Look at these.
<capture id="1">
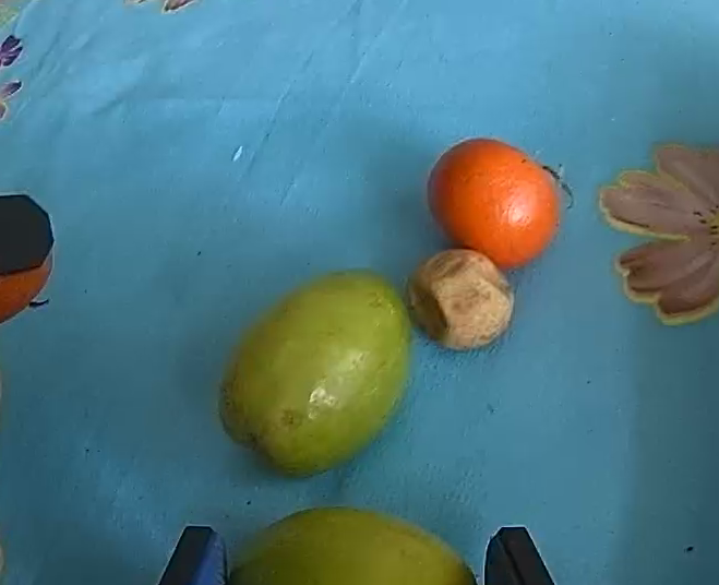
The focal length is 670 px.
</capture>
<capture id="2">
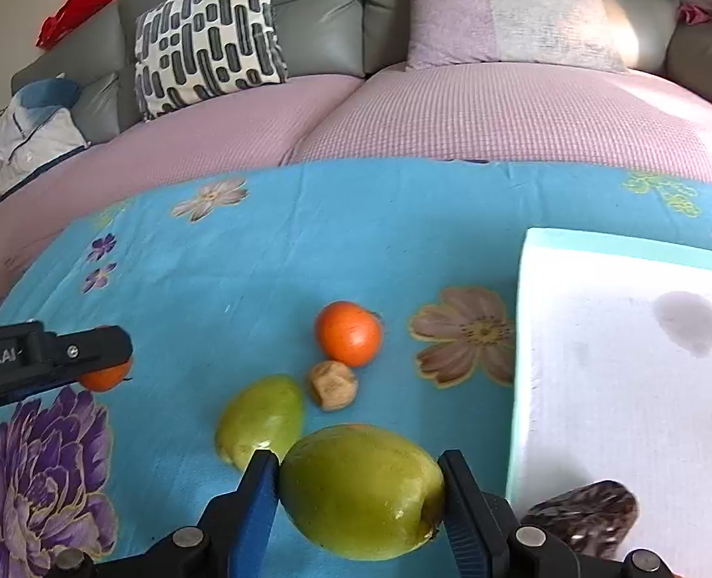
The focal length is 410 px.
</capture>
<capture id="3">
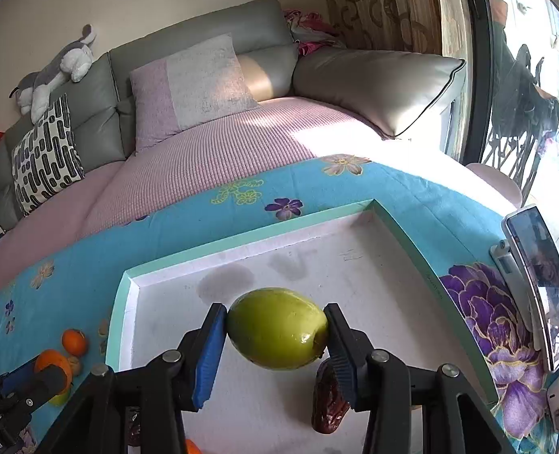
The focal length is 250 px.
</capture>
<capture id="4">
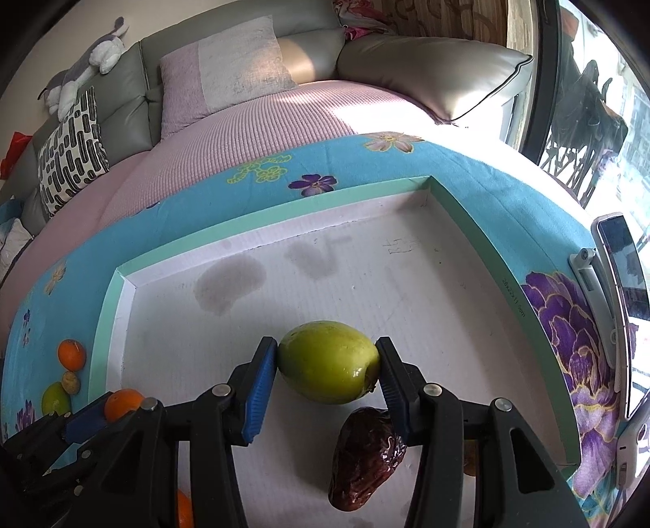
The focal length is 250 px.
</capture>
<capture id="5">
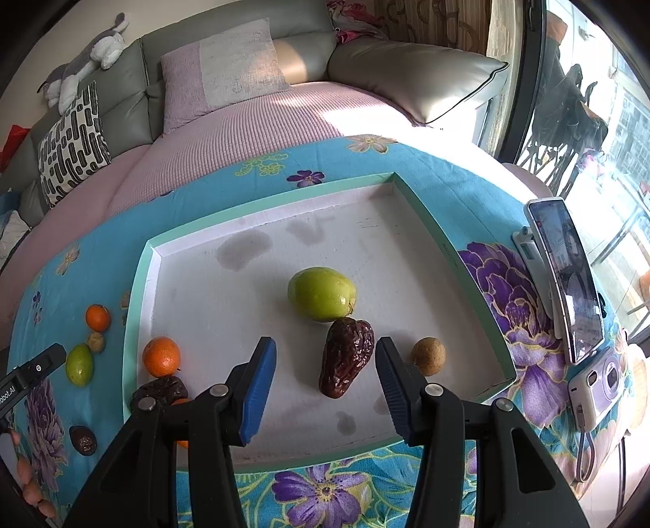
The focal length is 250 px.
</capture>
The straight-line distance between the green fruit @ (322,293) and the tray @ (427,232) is 4.8 inches.
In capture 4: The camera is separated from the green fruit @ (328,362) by 3.8 inches.
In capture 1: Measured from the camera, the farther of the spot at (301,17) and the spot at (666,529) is the spot at (301,17).
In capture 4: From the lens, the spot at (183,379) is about 5.4 inches away.
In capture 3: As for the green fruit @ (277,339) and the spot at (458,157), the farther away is the spot at (458,157).
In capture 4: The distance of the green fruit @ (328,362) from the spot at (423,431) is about 1.8 inches.
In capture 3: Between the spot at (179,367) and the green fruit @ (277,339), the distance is 1.6 inches.
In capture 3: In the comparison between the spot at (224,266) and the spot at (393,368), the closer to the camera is the spot at (393,368).
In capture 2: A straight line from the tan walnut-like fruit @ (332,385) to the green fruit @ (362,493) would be 3.8 inches long.
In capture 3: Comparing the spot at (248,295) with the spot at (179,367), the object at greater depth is the spot at (248,295).
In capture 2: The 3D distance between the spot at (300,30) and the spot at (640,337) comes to 37.1 inches.
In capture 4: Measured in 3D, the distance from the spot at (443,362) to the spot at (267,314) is 4.4 inches.
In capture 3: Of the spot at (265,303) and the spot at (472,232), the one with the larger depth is the spot at (472,232).
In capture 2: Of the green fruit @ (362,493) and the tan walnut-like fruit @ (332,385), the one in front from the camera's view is the green fruit.
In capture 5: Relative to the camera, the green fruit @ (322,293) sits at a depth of 6.5 inches.
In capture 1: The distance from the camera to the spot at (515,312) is 6.6 inches.
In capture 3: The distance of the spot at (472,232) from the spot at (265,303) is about 10.3 inches.
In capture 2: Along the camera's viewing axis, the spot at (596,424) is 6.0 inches out.
